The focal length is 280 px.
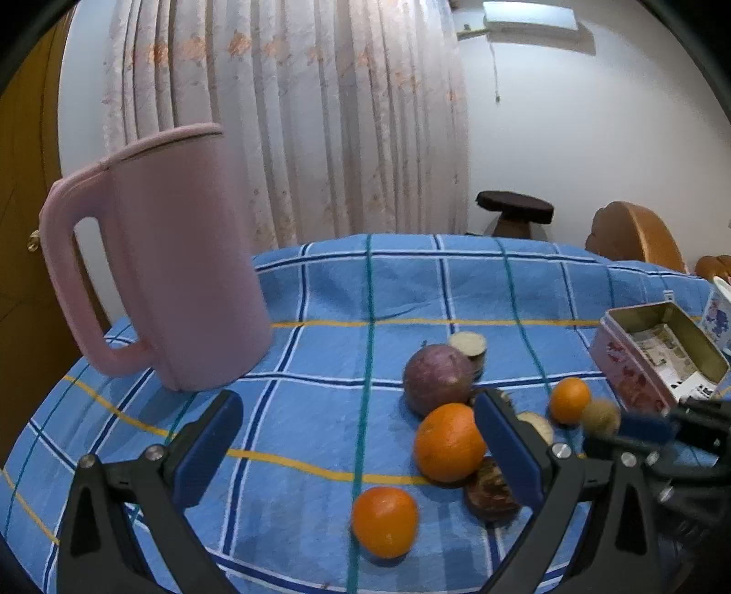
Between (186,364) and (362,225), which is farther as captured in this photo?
(362,225)

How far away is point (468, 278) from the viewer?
281mm

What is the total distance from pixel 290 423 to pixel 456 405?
11.4 cm

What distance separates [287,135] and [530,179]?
2.040 meters

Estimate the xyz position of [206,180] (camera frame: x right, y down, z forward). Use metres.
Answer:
(-0.110, -0.096, 0.165)

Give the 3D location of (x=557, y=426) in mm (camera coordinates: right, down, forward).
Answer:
(150, 86, 158)

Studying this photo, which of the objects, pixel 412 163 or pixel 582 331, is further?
pixel 412 163

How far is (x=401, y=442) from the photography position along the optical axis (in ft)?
0.560

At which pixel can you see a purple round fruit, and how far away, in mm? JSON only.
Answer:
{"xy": [436, 379], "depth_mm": 165}

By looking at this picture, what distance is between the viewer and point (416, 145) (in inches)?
57.50

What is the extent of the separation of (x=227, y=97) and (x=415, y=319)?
0.896 metres

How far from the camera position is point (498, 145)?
1.855 m

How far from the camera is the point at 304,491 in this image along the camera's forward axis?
5.58 inches

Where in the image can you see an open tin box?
(621,365)

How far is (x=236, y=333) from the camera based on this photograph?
0.732ft

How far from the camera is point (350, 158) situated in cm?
112.4

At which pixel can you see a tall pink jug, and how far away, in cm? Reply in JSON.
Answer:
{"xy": [173, 274], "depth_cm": 17.0}

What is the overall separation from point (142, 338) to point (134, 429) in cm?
8.4

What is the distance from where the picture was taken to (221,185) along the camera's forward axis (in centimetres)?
18.0

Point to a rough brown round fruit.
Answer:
(601,416)

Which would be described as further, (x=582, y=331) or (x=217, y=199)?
(x=582, y=331)
